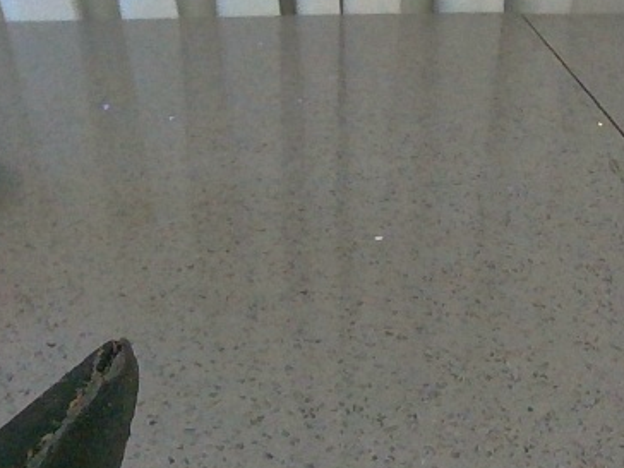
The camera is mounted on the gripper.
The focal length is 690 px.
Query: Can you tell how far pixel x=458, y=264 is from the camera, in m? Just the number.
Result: 0.320
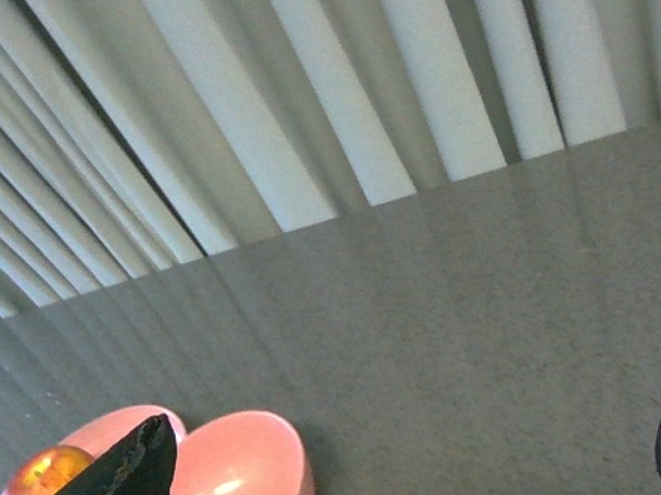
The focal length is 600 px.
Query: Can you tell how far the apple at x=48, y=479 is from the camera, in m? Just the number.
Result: 0.441
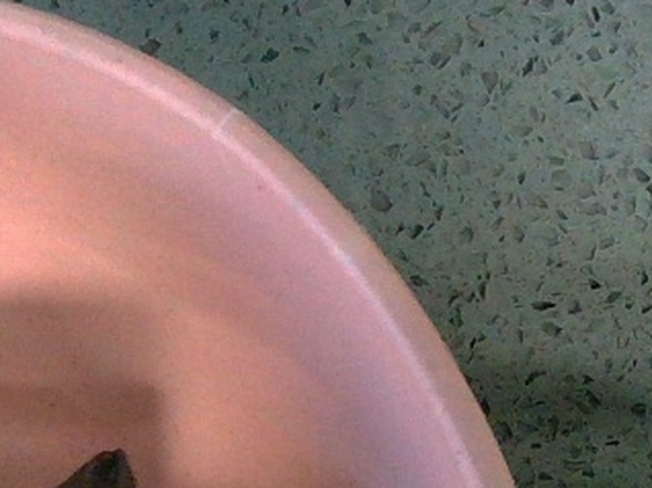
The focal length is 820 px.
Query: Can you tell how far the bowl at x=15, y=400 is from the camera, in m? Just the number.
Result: 0.115
